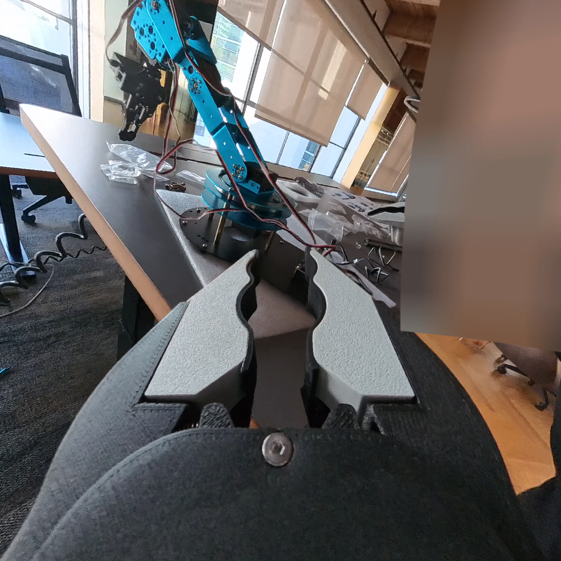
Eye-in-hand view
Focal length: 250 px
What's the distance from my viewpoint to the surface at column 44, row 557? Around 4.0 centimeters.
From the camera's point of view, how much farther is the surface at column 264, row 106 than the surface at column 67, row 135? Around 358.7 centimeters.
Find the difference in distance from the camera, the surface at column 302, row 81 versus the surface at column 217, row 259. Around 389.4 centimeters.
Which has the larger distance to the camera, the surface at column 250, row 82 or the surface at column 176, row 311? The surface at column 250, row 82.
